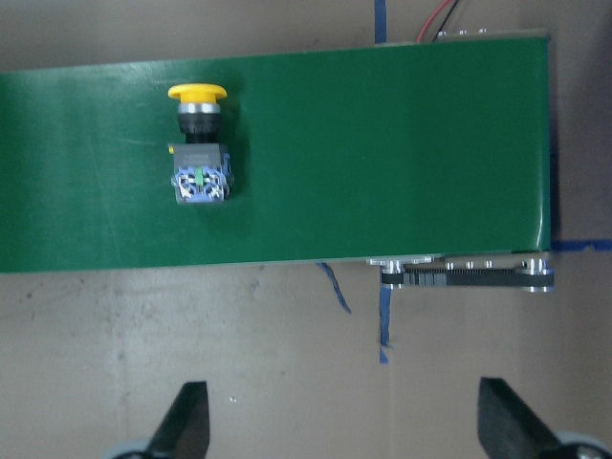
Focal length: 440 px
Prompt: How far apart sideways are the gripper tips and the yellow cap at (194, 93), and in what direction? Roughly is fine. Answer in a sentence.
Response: The sideways correction needed to align the end effector with the yellow cap at (194, 93) is 9 centimetres to the left.

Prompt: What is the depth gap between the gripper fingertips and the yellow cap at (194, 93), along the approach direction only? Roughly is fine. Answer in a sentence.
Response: The gripper's remaining advance to be level with the yellow cap at (194, 93) is 16 centimetres.

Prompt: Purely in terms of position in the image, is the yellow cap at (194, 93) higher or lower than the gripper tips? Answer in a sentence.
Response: In the image, the yellow cap at (194, 93) appears higher than the gripper tips.

